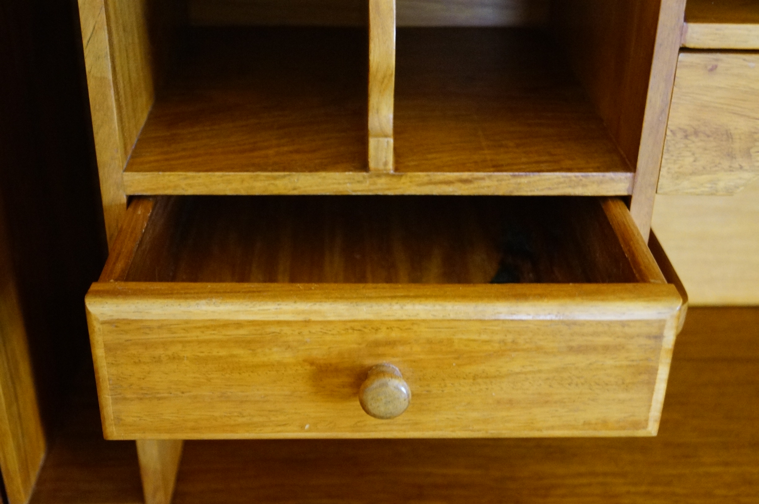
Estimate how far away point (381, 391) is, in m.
0.533
